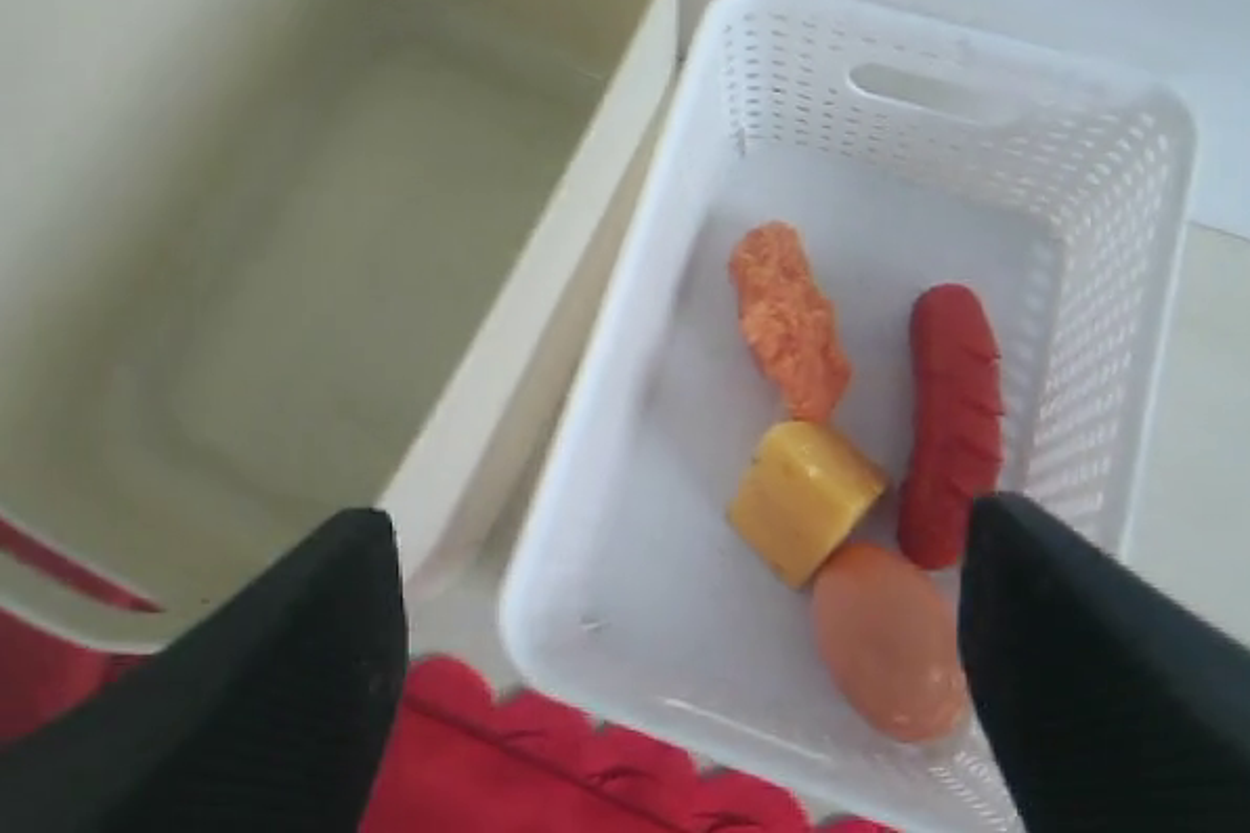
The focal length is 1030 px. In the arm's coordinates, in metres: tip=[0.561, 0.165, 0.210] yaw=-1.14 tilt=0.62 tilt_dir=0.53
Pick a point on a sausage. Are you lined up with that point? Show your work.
Sausage: at (955, 416)
Where the gripper would land, going straight down: (708, 569)
Gap right in the image ≈ 0.081 m
Gap up in the image ≈ 0.049 m
Image right, in the arm's axes = (cos(yaw), sin(yaw)) = (cos(-1.14), sin(-1.14)) = (0.418, -0.909)
Image up, in the arm's axes = (-sin(yaw), cos(yaw)) = (0.909, 0.418)
Move = gap right × image right + gap up × image up = 0.081 × (0.418, -0.909) + 0.049 × (0.909, 0.418) = (0.078, -0.053) m
Goal = tip + move = (0.561, 0.165) + (0.078, -0.053) = (0.639, 0.112) m
Length of the move = √(0.078² + (-0.053)²) = 0.094 m
Lined up (within 0.02 m)? 0.094 ≥ 0.02, so no
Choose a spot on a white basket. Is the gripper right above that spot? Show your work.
White basket: at (676, 529)
Where the gripper would land, going straight down: (708, 569)
Gap right in the image ≈ -0.011 m
Gap up in the image ≈ 0.013 m
Image right, in the arm's axes = (cos(yaw), sin(yaw)) = (cos(-1.14), sin(-1.14)) = (0.418, -0.909)
Image up, in the arm's axes = (-sin(yaw), cos(yaw)) = (0.909, 0.418)
Move = gap right × image right + gap up × image up = -0.011 × (0.418, -0.909) + 0.013 × (0.909, 0.418) = (0.007, 0.015) m
Goal = tip + move = (0.561, 0.165) + (0.007, 0.015) = (0.568, 0.180) m
Length of the move = √(0.007² + 0.015²) = 0.017 m
Lined up (within 0.02 m)? 0.017 < 0.02, so yes
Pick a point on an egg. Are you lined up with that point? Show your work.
Egg: at (892, 641)
Where the gripper would land, going straight down: (708, 569)
Gap right in the image ≈ 0.054 m
Gap up in the image ≈ -0.019 m
Image right, in the arm's axes = (cos(yaw), sin(yaw)) = (cos(-1.14), sin(-1.14)) = (0.418, -0.909)
Image up, in the arm's axes = (-sin(yaw), cos(yaw)) = (0.909, 0.418)
Move = gap right × image right + gap up × image up = 0.054 × (0.418, -0.909) + (-0.019) × (0.909, 0.418) = (0.005, -0.057) m
Goal = tip + move = (0.561, 0.165) + (0.005, -0.057) = (0.566, 0.108) m
Length of the move = √(0.005² + (-0.057)²) = 0.057 m
Lined up (within 0.02 m)? 0.057 ≥ 0.02, so no
